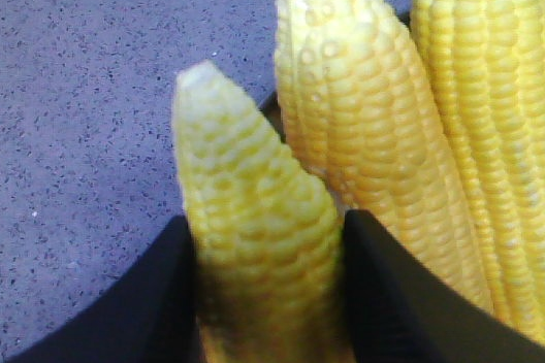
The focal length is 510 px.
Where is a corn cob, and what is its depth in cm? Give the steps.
Location: (265, 224)
Endpoints: (193, 237), (337, 217)
Span in the image = √((337 − 193)² + (237 − 217)²) = 145 px
Physical span ≈ 3.2 cm
Distance from the camera = focal length × physical span ÷ span in the image = 510 × 3.2 ÷ 145 = 11.3 cm
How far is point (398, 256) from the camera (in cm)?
9.5
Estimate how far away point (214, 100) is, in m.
0.105
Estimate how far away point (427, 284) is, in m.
0.086
